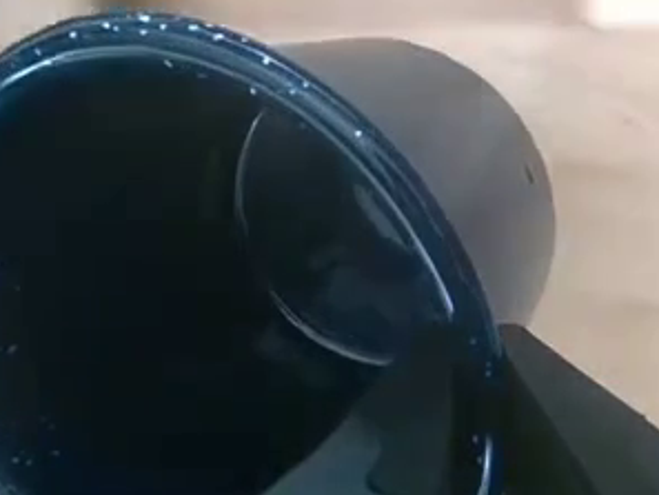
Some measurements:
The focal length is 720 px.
the surface at (529, 103) behind the surface at (262, 456) (depth):
8.4 cm
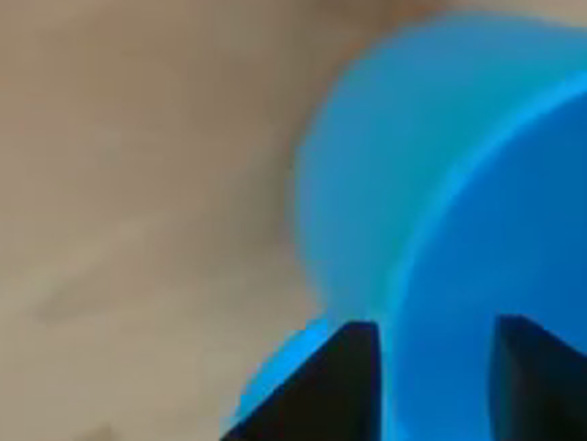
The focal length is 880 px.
the surface at (155, 347) behind the surface at (515, 420) (depth):
12.5 cm
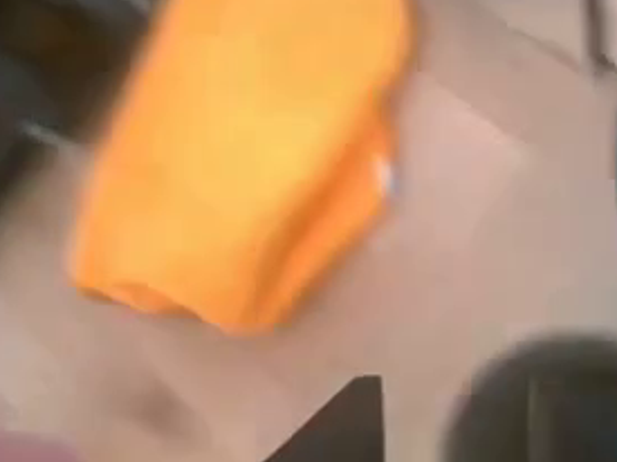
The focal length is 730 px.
the surface at (297, 303) behind the surface at (496, 342) (depth):
9.2 cm
